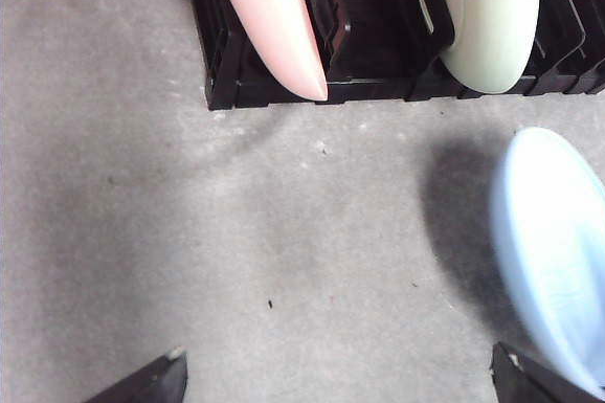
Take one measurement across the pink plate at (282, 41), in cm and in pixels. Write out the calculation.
True span ≈ 3.2 cm
Edges: (258, 55), (312, 28)
Apparent span = √((312 - 258)² + (55 - 28)²) = 60 px
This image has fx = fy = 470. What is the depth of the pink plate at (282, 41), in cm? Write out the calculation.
Depth = focal length × true span / apparent span = 470 × 3.2 / 60 = 25.1 cm
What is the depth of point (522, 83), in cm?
43.6
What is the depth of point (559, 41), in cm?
40.9
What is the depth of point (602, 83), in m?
0.48
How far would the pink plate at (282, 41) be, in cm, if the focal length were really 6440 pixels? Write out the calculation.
Depth = focal length × true span / apparent span = 6440 × 3.2 / 60 = 343.5 cm
